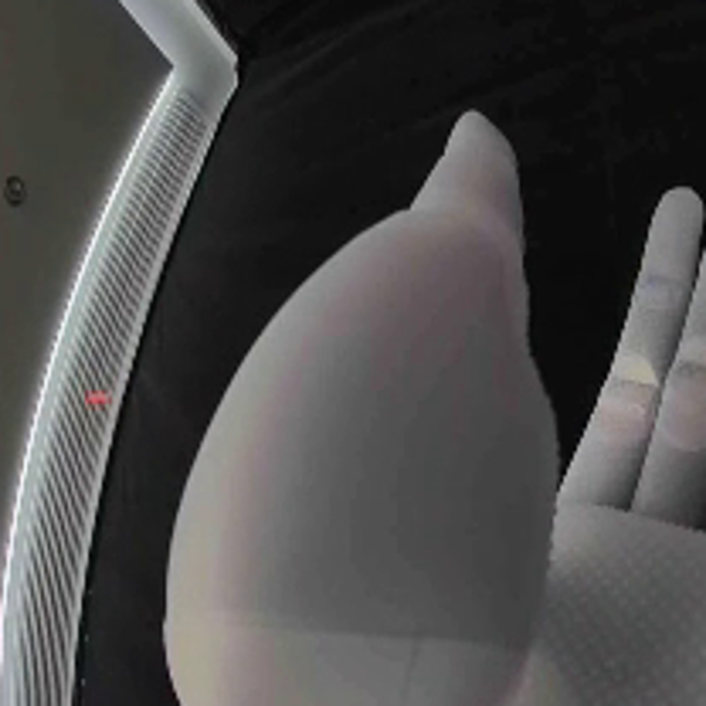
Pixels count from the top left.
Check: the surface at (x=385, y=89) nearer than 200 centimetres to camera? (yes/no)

yes

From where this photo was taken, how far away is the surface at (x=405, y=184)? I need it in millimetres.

It's 861 millimetres away.

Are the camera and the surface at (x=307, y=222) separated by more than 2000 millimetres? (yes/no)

no

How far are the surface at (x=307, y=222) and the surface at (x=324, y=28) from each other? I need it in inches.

Approximately 26.7 inches.

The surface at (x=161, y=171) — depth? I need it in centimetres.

It's about 139.6 centimetres away.

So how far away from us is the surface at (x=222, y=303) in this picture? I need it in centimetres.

I'd estimate 111.1 centimetres.

